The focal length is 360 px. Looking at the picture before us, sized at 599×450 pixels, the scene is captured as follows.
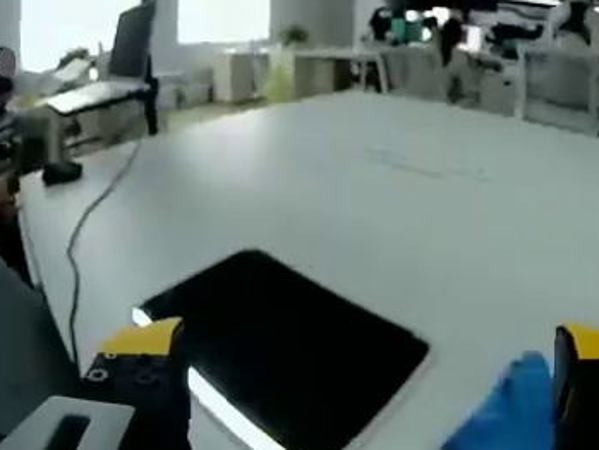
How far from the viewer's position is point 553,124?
4.641 feet

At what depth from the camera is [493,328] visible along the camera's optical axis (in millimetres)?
280

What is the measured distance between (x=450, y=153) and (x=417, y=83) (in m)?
1.566

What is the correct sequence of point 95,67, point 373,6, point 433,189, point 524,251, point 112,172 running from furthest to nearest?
point 373,6 → point 95,67 → point 112,172 → point 433,189 → point 524,251

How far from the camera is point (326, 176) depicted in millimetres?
591

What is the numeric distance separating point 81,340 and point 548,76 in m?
1.934

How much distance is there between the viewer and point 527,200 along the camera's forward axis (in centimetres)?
48.5

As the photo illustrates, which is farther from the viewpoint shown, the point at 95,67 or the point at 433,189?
the point at 95,67

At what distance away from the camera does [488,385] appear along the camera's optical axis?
231 millimetres

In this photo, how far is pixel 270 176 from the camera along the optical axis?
0.598 meters

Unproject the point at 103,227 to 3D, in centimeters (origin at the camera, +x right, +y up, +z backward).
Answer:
(-27.6, -1.4, -45.9)

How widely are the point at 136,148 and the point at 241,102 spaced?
160.56 inches

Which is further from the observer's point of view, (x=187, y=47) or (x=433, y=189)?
(x=187, y=47)

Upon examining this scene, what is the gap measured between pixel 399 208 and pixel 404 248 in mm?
97

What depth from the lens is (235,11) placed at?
4.558m

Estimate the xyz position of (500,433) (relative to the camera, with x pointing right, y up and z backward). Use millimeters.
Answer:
(119, -142, -180)

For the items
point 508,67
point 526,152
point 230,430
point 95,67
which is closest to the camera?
point 230,430

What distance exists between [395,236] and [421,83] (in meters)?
1.899

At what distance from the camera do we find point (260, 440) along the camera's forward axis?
20.9cm

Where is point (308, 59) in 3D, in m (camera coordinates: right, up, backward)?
(0.061, 1.877, -3.831)

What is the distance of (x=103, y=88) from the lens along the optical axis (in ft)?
3.126

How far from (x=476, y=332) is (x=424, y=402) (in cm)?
8.9
